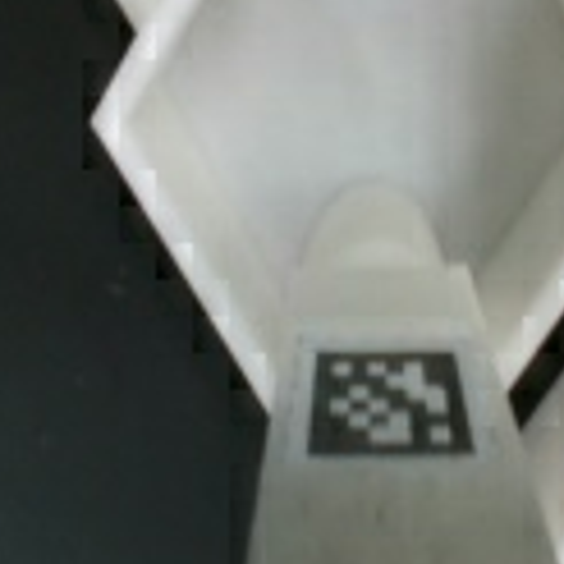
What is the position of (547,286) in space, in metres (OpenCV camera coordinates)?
(0.051, 0.000, 0.135)

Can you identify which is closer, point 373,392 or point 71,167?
point 373,392

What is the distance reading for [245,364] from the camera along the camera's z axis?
135mm

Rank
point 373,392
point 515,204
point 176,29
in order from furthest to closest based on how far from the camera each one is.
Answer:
point 515,204, point 176,29, point 373,392

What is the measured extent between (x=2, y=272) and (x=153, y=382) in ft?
0.113

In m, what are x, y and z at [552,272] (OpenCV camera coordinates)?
(0.052, -0.001, 0.135)

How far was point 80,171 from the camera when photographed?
0.158 m

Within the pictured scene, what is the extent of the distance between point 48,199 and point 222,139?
0.038m

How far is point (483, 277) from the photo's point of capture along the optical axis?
0.152m

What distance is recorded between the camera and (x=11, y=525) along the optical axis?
0.174 meters

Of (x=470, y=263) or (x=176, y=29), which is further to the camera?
(x=470, y=263)

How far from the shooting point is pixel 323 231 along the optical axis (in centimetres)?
14.9

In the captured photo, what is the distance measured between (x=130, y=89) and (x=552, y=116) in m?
0.084

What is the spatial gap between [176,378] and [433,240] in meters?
0.060

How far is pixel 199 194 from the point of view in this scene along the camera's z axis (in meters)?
0.145

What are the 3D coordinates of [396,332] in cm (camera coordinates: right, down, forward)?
(1.6, 0.4, 9.7)

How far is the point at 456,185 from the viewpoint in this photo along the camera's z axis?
0.150 metres

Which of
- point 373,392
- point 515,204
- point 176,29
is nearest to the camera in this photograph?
point 373,392

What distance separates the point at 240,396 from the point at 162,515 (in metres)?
0.025

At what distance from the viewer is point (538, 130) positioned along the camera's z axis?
5.80 inches

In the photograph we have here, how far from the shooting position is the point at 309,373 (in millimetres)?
90

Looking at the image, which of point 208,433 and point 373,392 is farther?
point 208,433

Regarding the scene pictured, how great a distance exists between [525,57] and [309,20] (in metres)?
0.044
